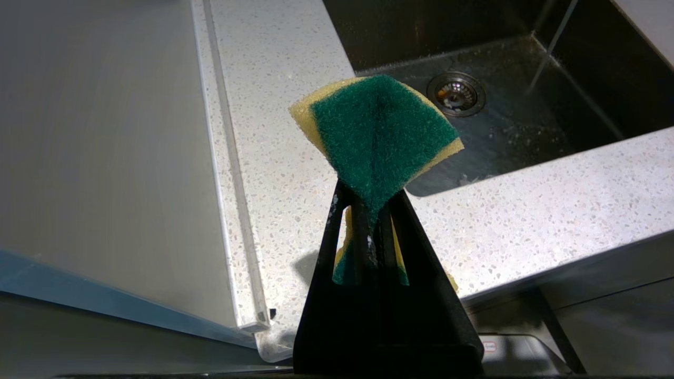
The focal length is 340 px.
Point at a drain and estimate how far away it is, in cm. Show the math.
Pixel: (455, 92)
Endpoints: (440, 75), (475, 113)
Apparent size = sqrt((475 - 440)^2 + (113 - 75)^2) = 52 px
Actual size: about 11.1 cm
Depth = focal length * actual size / apparent size = 340 * 11.1 / 52 = 72.6 cm
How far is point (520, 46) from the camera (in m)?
0.750
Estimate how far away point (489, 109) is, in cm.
67.9
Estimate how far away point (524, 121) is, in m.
0.661
